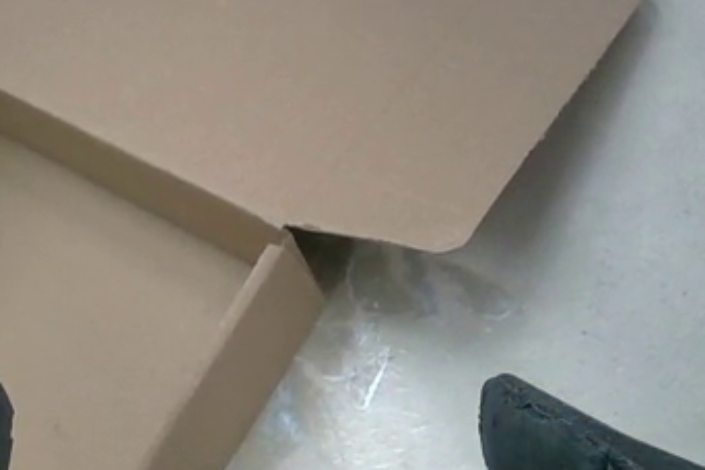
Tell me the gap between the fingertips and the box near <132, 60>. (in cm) 22.3
